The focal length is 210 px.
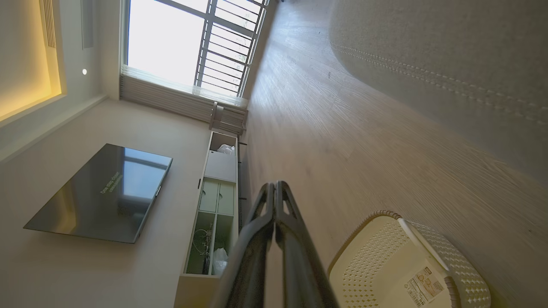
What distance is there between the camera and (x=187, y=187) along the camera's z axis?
2.214 m

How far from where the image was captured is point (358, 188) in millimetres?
708

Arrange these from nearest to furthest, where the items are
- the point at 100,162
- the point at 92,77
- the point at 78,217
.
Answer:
the point at 78,217 < the point at 100,162 < the point at 92,77

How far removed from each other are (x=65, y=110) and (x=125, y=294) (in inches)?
101.80

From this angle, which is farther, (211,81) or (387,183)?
(211,81)

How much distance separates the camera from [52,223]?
4.626ft

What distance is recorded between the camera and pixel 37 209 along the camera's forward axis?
1.531 meters

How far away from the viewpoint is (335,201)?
81.2 centimetres

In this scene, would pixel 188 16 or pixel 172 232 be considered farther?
pixel 188 16

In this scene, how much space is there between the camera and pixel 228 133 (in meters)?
3.066

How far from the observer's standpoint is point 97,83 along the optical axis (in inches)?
120.89

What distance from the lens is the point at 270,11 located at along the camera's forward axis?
3.018m

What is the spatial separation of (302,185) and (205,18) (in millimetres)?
3117

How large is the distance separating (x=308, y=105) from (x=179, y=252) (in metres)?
1.454

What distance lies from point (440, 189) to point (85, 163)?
2735mm

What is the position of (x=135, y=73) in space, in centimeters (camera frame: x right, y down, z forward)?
(-207.2, -120.9, 317.2)

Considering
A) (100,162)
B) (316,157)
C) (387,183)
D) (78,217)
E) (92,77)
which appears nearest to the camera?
(387,183)

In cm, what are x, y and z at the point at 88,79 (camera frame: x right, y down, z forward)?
(-255.5, -102.4, 285.8)

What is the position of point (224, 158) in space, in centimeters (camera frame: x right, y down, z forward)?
(-51.4, 6.2, 224.6)

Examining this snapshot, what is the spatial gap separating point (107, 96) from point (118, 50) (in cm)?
74.7

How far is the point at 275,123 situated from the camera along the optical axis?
72.33 inches

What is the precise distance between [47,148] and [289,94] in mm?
2487
